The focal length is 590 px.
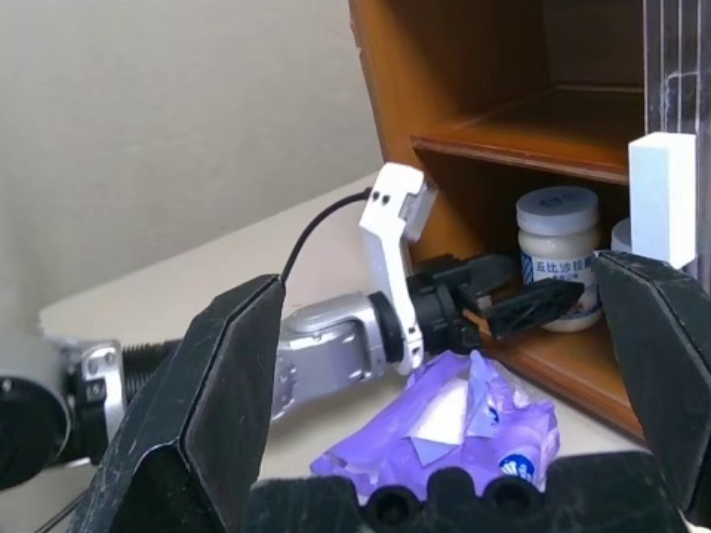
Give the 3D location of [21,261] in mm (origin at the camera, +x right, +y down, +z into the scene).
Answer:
(-420, -7, 742)

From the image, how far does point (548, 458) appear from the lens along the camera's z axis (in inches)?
10.88

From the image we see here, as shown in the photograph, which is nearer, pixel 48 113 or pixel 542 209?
pixel 542 209

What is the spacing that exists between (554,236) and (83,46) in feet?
2.033

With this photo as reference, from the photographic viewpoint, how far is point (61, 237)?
75.8cm

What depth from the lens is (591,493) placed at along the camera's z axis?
2.42 inches

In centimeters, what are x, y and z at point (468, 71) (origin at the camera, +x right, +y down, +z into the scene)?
(8.1, -13.9, 41.0)

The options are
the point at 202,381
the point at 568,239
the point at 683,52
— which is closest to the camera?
the point at 202,381

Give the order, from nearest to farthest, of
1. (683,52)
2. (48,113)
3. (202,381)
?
(202,381) → (683,52) → (48,113)

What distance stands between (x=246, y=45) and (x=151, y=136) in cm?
18.4

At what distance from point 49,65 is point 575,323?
0.655 metres

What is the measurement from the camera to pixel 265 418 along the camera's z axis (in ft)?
0.320

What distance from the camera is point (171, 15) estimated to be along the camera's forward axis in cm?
74.1

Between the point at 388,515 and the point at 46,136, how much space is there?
776 mm

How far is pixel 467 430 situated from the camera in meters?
0.289

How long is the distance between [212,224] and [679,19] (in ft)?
2.375

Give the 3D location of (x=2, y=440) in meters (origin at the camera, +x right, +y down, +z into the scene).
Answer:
(-0.157, 0.077, 0.266)

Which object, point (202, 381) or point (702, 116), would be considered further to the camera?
point (702, 116)

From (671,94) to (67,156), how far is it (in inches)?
27.74

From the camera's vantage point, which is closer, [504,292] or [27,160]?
[504,292]

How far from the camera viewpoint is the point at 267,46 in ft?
2.696

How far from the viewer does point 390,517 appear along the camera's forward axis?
0.206ft

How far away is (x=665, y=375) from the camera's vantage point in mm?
81
